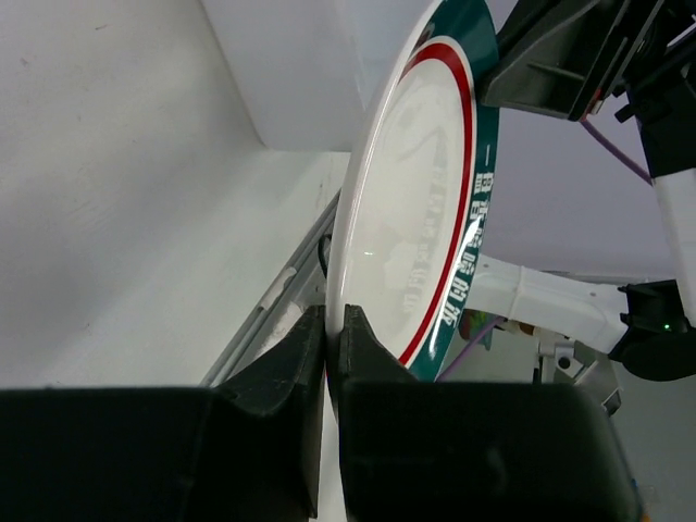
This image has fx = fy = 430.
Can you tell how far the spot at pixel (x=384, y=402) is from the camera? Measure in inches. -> 1.3 in
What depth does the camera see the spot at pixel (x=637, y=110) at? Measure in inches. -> 12.2 in
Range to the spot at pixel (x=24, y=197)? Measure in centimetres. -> 25.0 cm
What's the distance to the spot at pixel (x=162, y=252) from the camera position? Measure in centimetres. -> 34.0 cm
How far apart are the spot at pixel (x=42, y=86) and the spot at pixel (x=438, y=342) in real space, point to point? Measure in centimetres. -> 29.0 cm
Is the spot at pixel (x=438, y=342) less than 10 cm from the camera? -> Nope
